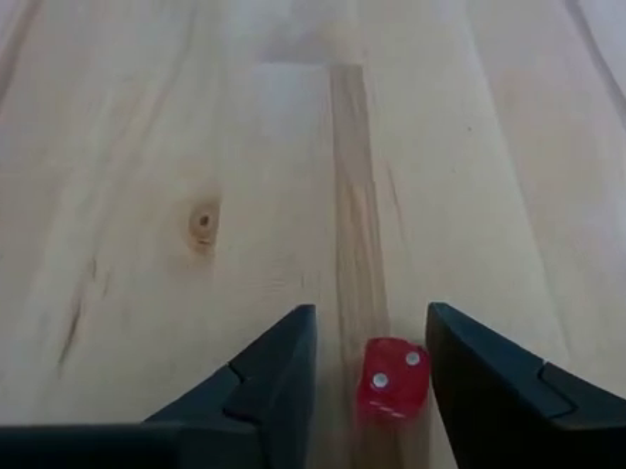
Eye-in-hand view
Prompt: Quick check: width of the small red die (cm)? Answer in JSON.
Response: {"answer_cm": 1.4}

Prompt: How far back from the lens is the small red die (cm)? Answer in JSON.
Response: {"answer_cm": 9.2}

